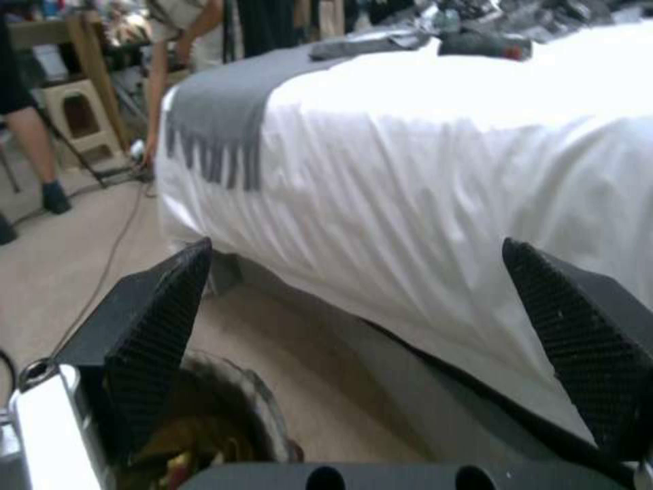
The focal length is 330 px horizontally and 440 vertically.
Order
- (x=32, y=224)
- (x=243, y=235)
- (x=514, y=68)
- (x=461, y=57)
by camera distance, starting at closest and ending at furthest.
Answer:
(x=514, y=68), (x=461, y=57), (x=243, y=235), (x=32, y=224)

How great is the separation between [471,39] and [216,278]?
80.2 centimetres

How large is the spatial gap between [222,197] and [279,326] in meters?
0.297

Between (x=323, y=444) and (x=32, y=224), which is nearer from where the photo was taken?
(x=323, y=444)

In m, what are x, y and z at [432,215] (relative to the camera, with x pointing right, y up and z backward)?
(0.144, 0.031, -0.446)

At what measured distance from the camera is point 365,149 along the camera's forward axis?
0.501 meters

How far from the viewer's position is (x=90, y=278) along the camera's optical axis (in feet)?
3.983

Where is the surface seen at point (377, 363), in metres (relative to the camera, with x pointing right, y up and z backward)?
(0.113, -0.192, -0.724)

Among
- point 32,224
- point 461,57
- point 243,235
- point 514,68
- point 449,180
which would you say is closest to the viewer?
point 449,180

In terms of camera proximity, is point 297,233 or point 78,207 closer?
point 297,233

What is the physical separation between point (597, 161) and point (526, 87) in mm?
127

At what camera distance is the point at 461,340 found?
1.569 feet

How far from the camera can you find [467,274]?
0.430 m

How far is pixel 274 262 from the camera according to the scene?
2.348 ft

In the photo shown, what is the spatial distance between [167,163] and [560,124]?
2.846ft

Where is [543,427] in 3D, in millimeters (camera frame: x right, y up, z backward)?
(309, -193, -468)

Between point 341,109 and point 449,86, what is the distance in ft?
0.533

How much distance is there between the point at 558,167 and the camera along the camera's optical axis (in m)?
0.347

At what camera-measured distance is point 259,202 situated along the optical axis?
2.254ft

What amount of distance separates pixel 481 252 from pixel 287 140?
36.1 cm

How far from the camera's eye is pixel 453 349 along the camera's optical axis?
1.648ft

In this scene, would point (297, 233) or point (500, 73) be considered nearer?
point (500, 73)

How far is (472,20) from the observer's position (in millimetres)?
942
